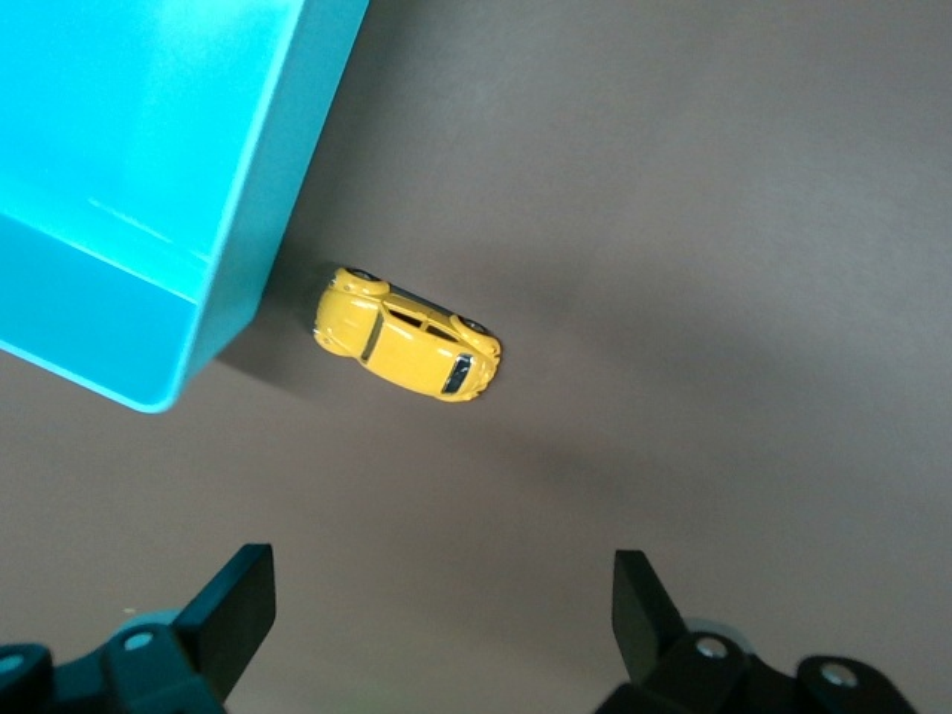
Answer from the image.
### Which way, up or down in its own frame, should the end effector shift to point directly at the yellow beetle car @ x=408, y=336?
Up

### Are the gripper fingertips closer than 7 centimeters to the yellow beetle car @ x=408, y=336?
No

